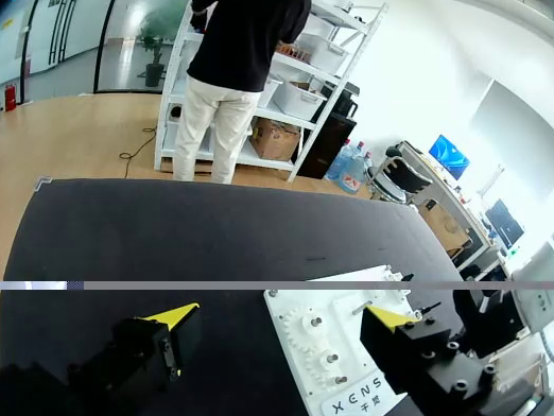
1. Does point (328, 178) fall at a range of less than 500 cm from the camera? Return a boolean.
true
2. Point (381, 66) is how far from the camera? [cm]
170.4 cm
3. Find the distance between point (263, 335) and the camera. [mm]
246 mm
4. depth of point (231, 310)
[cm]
25.5 cm
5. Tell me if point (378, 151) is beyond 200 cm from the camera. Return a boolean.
true
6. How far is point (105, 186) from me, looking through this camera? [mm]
298 mm
